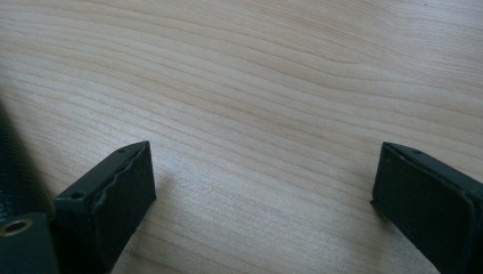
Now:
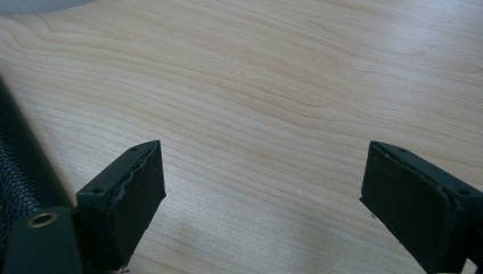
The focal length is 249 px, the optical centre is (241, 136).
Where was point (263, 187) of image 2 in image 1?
[284, 165]
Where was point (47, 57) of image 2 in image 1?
[18, 13]
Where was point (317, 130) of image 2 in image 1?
[351, 92]
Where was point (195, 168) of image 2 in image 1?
[197, 142]
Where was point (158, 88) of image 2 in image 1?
[152, 46]
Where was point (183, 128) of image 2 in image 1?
[183, 93]
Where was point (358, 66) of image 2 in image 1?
[400, 12]
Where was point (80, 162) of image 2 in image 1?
[57, 137]
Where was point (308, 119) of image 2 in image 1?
[338, 79]
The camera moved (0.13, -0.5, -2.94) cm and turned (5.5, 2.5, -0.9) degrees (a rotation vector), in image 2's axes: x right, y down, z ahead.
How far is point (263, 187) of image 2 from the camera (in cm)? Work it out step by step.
In image 1: (284, 165)
Lens distortion: small
With the camera's turn undone = (284, 165) rotated by (-5.5, -2.5, 0.9) degrees = (273, 190)
Parallax in x = 273 − 263 = 10 px
Pixels from centre = 273 − 241 = 32 px
Depth = (focal length × move right − pixels from centre × move ahead) / parallax = (249 × 0.13 − 32 × (-2.94)) / 10 = (32.37 − (-94.08)) / 10 = 126.45 / 10 = 12.6 cm
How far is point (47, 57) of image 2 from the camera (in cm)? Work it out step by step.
In image 1: (18, 13)
Lens distortion: small
With the camera's turn undone = (18, 13) rotated by (-5.5, -2.5, 0.9) degrees = (10, 34)
Parallax in x = 10 − 47 = -37 px
Pixels from centre = 10 − 241 = -231 px
Depth = (focal length × move right − pixels from centre × move ahead) / parallax = (249 × 0.13 − (-231) × (-2.94)) / (-37) = (32.37 − 679.14) / (-37) = -646.77 / (-37) = 17.5 cm
